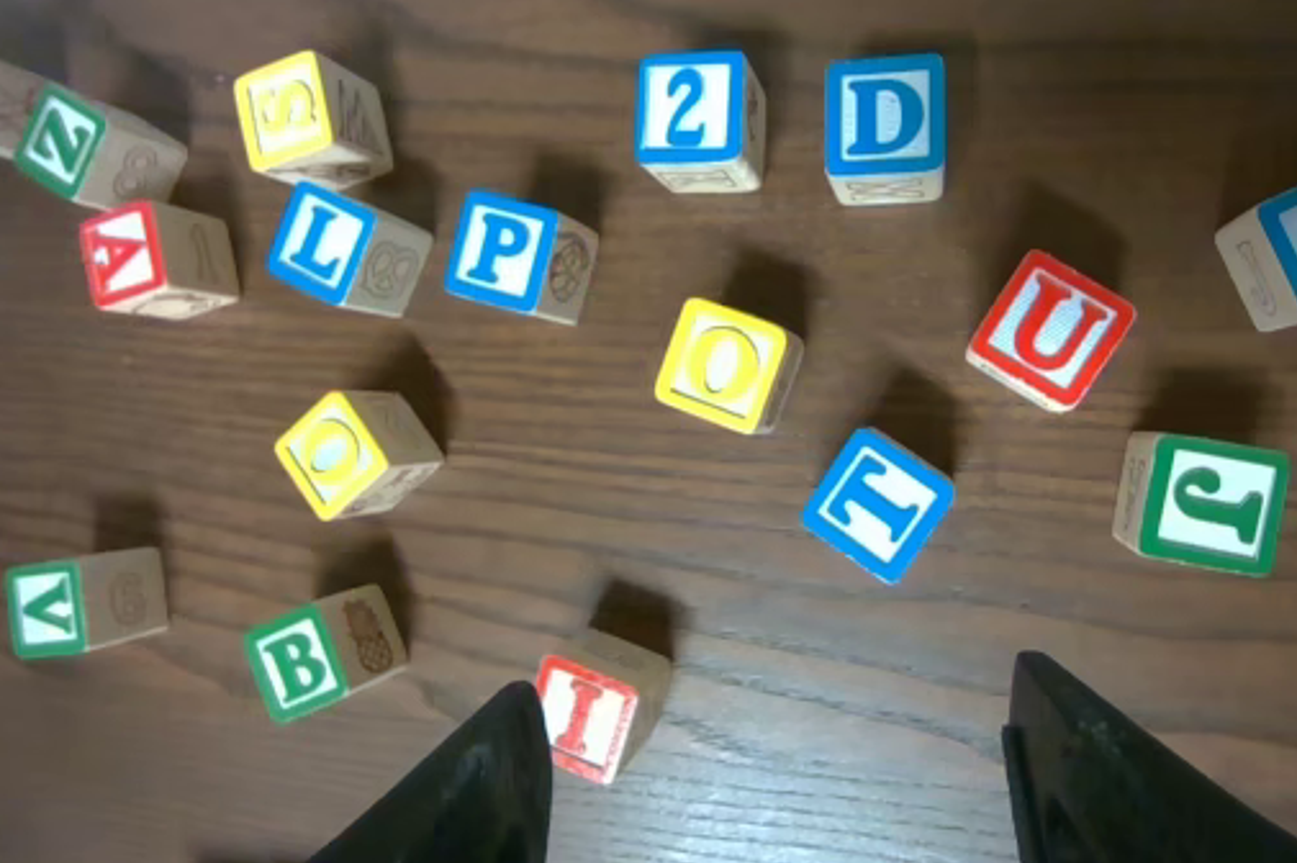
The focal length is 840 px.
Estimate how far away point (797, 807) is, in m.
0.251
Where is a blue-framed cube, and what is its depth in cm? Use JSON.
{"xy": [884, 494], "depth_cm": 21.3}
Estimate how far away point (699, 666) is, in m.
0.256
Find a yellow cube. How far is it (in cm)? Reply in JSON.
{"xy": [738, 353], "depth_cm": 22.1}
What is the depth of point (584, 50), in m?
0.261
